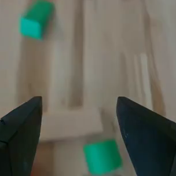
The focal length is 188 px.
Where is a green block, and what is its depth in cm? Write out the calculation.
Location: (102, 155)
Edge pixels: (85, 161), (119, 153)
Span in pixels = sqrt((119 - 85)^2 + (161 - 153)^2) = 35 px
Physical span ≈ 3.9 cm
Distance from the camera = focal length * physical span / span in pixels = 188 * 3.9 / 35 = 20.9 cm
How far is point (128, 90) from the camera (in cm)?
24.4
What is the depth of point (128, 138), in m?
0.091
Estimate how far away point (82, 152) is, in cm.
21.6
